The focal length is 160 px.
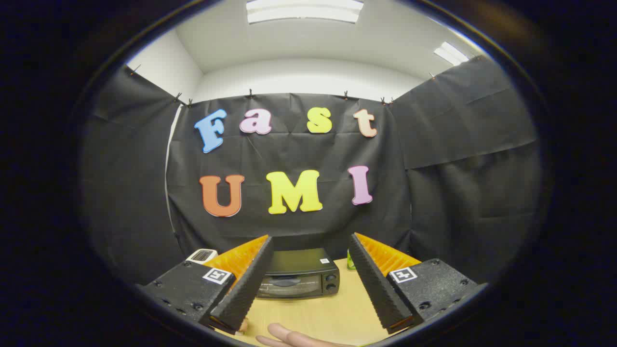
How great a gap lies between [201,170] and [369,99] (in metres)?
1.672

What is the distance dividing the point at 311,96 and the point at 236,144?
2.627ft

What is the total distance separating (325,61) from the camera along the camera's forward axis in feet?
5.147

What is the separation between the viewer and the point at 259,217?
36.00 inches

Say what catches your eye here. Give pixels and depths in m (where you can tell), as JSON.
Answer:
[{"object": "toaster oven", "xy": [299, 279], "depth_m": 0.412}, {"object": "table", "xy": [313, 313]}]

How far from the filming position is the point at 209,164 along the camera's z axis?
3.061 feet

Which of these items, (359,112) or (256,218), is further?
(359,112)

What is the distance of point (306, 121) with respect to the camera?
3.766 feet

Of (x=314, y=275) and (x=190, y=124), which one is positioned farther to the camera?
(x=190, y=124)

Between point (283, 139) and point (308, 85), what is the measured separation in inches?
34.31

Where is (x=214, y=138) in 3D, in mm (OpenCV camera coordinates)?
(-734, -360, 983)

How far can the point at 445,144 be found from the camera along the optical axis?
2.451ft

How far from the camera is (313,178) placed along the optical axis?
3.436 feet

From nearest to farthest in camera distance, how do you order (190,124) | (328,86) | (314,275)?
(314,275)
(190,124)
(328,86)

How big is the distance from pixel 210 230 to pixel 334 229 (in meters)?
0.805

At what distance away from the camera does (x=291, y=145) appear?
1078 mm

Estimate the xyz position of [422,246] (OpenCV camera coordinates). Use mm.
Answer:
(821, 574, 872)

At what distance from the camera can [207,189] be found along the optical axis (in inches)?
34.79
